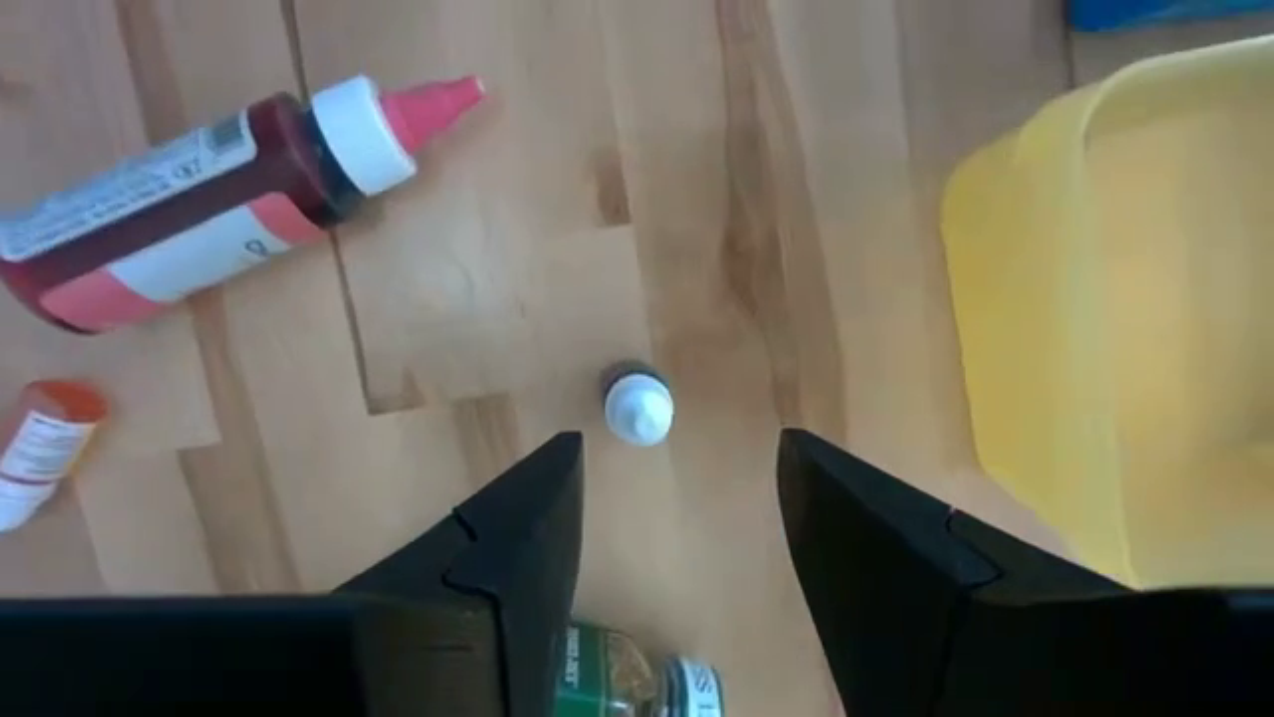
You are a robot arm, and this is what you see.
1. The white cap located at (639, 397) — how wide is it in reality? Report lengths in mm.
18
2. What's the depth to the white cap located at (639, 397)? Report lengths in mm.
171
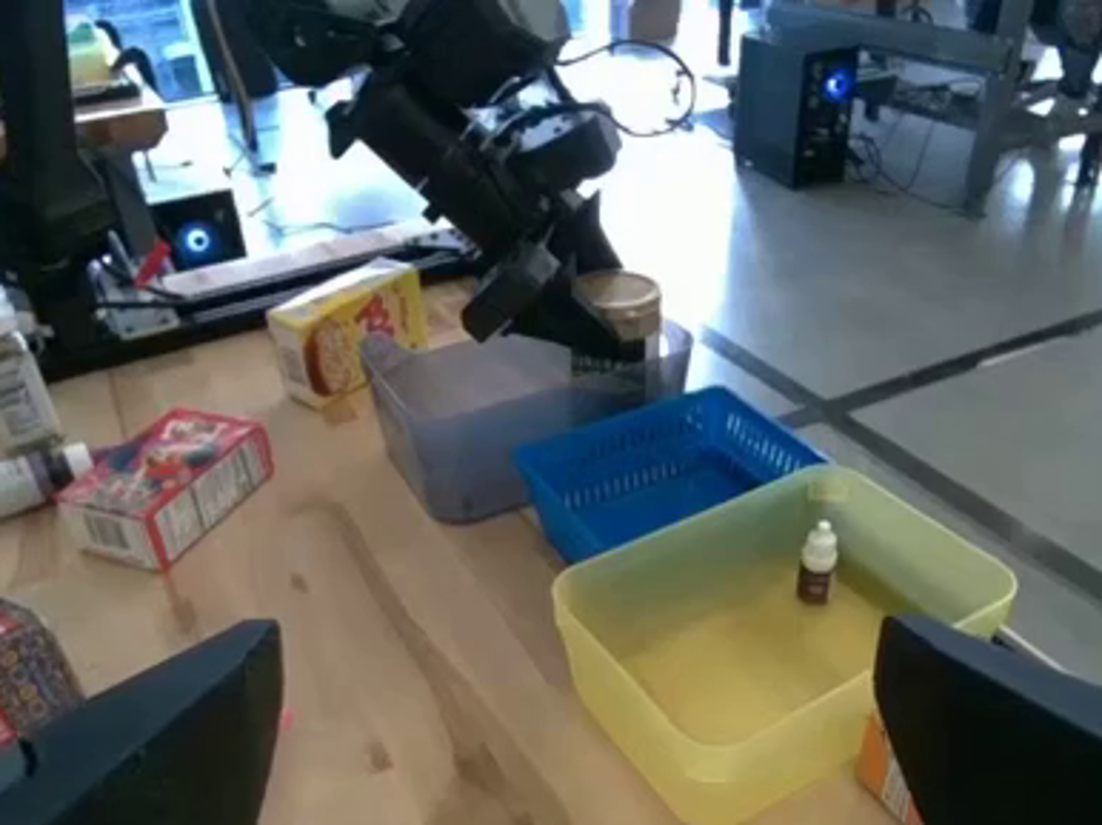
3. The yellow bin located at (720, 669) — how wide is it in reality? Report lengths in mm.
136
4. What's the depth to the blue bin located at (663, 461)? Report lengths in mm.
592
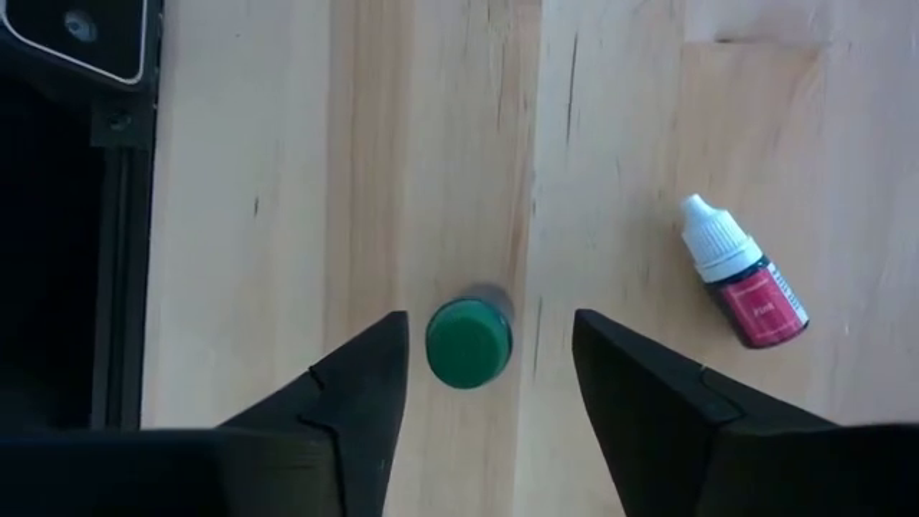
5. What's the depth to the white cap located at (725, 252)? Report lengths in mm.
130
